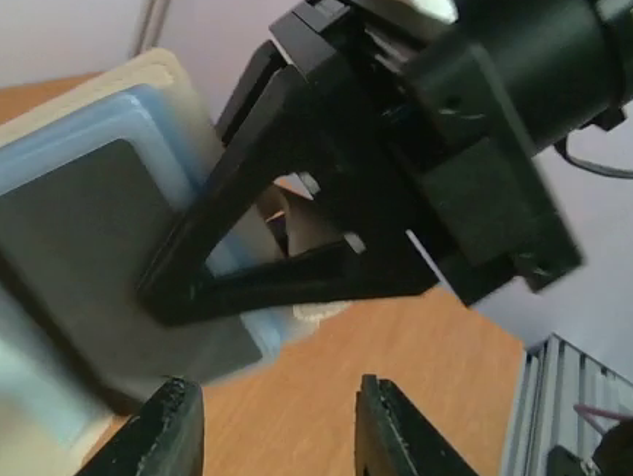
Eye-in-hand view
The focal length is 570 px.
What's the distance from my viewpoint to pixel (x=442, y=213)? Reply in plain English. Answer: It's roughly 118 mm from the lens.
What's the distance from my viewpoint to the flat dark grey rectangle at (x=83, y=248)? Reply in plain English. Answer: It's roughly 150 mm from the lens.
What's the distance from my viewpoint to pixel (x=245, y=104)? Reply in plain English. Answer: It's roughly 154 mm from the lens.
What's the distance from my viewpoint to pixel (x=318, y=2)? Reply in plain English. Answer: It's roughly 157 mm from the lens.
